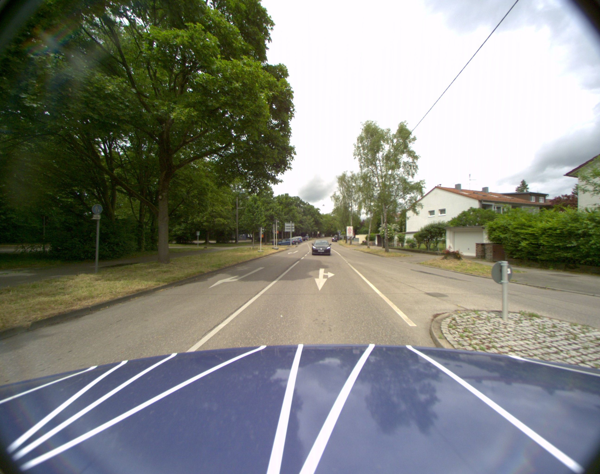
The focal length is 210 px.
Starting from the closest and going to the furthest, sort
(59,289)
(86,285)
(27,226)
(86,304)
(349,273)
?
(86,304) < (59,289) < (86,285) < (349,273) < (27,226)

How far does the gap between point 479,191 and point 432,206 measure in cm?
1027

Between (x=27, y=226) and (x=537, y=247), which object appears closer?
(x=537, y=247)

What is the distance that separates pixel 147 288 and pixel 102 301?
124 centimetres

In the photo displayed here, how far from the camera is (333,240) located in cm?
7031

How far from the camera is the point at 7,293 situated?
5.86 meters

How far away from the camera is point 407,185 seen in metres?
19.7

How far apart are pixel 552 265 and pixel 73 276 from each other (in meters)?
22.0

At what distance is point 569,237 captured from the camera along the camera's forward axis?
9.62m

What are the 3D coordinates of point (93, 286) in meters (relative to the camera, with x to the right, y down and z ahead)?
(-6.72, 1.54, 6.83)

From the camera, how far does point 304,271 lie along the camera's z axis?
37.0 feet

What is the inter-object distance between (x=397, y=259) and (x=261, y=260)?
11198mm

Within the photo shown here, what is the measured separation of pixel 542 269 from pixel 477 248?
527 centimetres

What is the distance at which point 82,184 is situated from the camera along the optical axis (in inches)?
529

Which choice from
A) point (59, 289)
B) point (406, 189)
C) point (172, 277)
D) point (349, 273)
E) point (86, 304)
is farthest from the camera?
point (406, 189)

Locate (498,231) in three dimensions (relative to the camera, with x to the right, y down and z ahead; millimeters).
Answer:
(12788, -522, 13621)

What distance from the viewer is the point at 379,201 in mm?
23739

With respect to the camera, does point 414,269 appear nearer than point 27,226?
Yes

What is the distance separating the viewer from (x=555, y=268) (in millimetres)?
10389

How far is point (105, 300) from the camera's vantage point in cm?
554

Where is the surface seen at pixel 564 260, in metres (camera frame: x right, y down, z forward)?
(13.77, 1.10, 11.01)

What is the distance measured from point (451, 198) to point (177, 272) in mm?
37551

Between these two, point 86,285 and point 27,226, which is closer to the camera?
point 86,285
